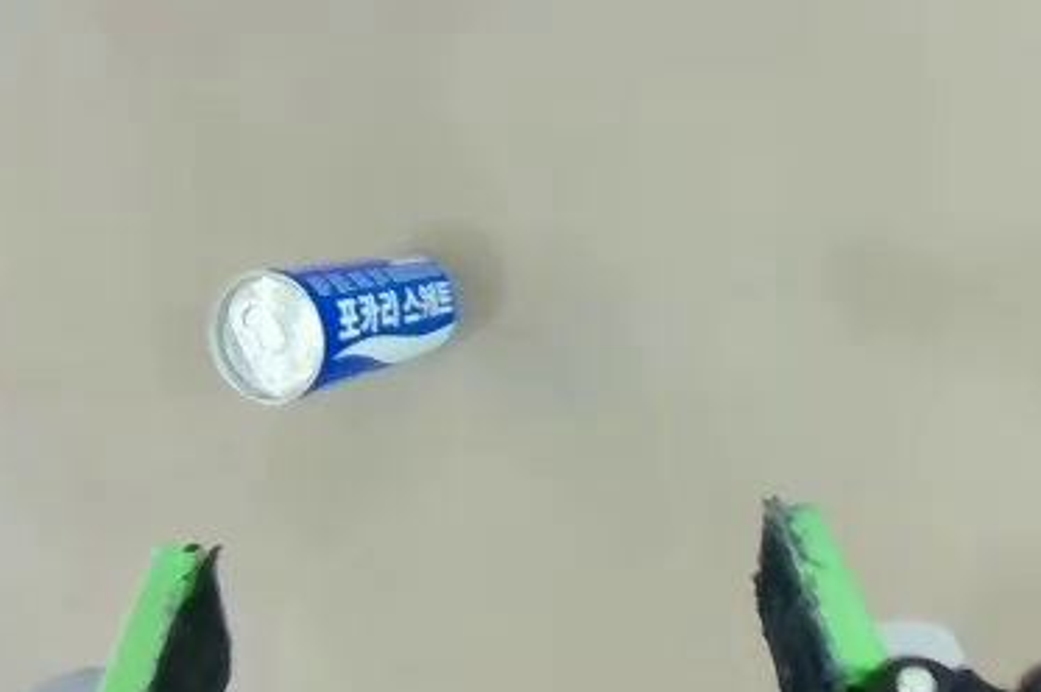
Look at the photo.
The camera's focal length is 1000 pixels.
the can how wide
Answer in centimetres. Return JSON. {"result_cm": 4.5}
How far away does the can sit from the point where this was shot? Answer in centimetres. Return JSON. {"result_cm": 37.4}
